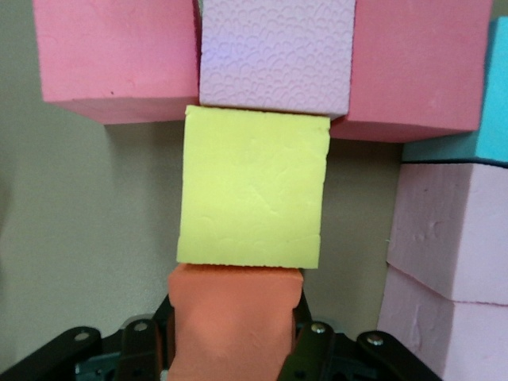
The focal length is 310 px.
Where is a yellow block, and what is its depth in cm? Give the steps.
Position in the image: (255, 164)
Edge pixels: (246, 265), (259, 112)
Apparent span = sqrt((259 - 246)^2 + (265 - 112)^2) = 154 px
Actual span ≈ 6.3 cm
Distance from the camera = focal length * actual span / apparent span = 310 * 6.3 / 154 = 12.7 cm
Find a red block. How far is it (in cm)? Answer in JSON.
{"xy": [418, 51], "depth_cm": 12.7}
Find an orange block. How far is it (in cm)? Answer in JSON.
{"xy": [233, 311], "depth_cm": 12.7}
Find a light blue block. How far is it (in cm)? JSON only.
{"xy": [486, 144], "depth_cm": 13.5}
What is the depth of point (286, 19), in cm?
11.9
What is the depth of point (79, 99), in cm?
11.9
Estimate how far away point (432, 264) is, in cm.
15.5
